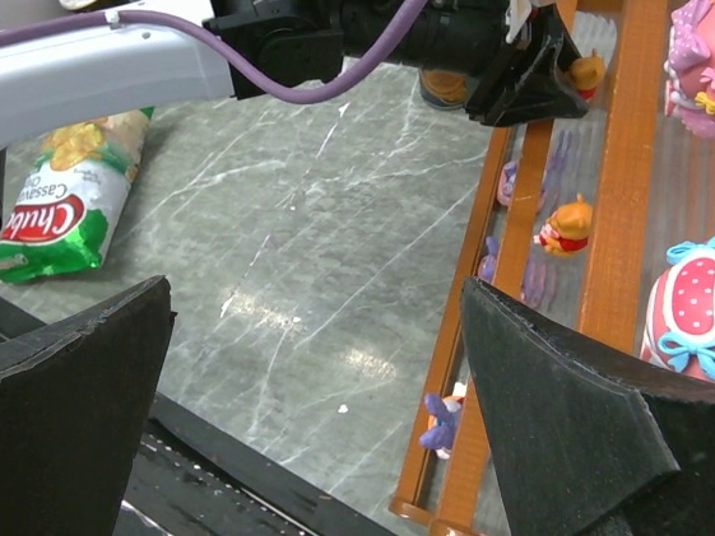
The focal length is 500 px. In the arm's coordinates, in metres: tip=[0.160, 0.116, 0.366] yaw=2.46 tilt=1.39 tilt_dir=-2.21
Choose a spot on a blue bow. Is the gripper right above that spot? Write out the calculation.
Blue bow: at (672, 344)
Spot straight below the gripper: (419, 433)
Offset right in the picture ≈ 0.102 m
Offset up in the picture ≈ -0.014 m, ignoring height (the point only appears above the landing spot because of the viewpoint)
Picture right, in the arm's axes = (cos(yaw), sin(yaw)) = (cos(2.46), sin(2.46)) = (-0.777, 0.630)
Picture up, in the arm's axes = (-sin(yaw), cos(yaw)) = (-0.630, -0.777)
Move = offset right · picture right + offset up · picture up = 0.102 · (-0.777, 0.630) + (-0.014) · (-0.630, -0.777) = (-0.070, 0.075) m
Target = tip + move = (0.160, 0.116) + (-0.070, 0.075) = (0.090, 0.191) m
Distance to move = √((-0.070)² + 0.075²) = 0.103 m
Lined up (within 0.02 m)? 0.103 ≥ 0.02, so no
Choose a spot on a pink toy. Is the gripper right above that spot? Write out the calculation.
Pink toy: at (697, 65)
Spot straight below the gripper: (419, 433)
Offset right in the picture ≈ 0.144 m
Offset up in the picture ≈ 0.095 m
Picture right, in the arm's axes = (cos(yaw), sin(yaw)) = (cos(2.46), sin(2.46)) = (-0.777, 0.630)
Picture up, in the arm's axes = (-sin(yaw), cos(yaw)) = (-0.630, -0.777)
Move = offset right · picture right + offset up · picture up = 0.144 · (-0.777, 0.630) + 0.095 · (-0.630, -0.777) = (-0.172, 0.017) m
Target = tip + move = (0.160, 0.116) + (-0.172, 0.017) = (-0.012, 0.133) m
Distance to move = √((-0.172)² + 0.017²) = 0.173 m
Lined up (within 0.02 m)? 0.173 ≥ 0.02, so no
